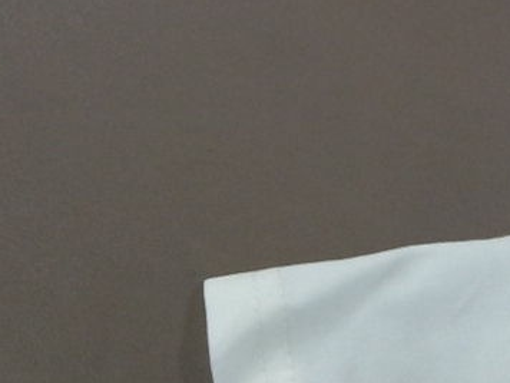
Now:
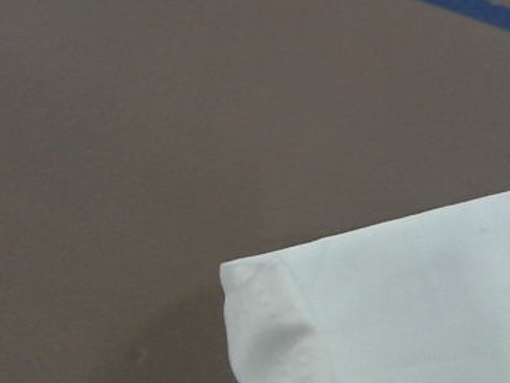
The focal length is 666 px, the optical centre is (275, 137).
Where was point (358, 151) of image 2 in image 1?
out of view
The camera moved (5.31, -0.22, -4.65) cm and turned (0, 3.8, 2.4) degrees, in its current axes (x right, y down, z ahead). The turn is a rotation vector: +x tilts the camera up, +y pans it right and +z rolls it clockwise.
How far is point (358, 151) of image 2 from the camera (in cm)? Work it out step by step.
In image 1: out of view, so can't triangulate
Depth ≈ 23.1 cm
